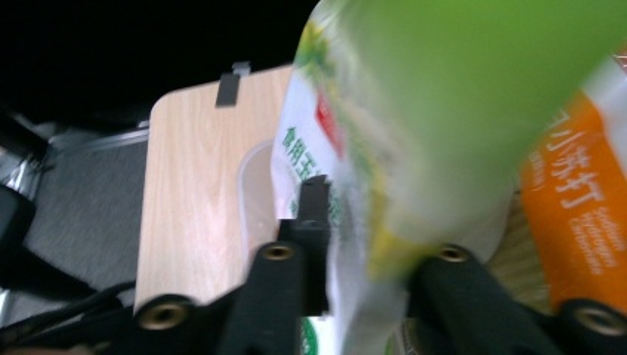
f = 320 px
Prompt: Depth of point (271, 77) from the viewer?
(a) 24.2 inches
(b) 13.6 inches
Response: b

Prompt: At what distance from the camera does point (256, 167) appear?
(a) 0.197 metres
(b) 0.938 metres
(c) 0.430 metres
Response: a

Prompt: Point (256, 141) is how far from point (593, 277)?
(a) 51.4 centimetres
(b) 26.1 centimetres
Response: b

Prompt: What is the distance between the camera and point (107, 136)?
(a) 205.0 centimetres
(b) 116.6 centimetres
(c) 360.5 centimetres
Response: b

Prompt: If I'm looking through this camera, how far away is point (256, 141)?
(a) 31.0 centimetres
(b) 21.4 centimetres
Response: a

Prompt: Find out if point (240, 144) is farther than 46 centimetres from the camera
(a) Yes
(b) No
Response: b

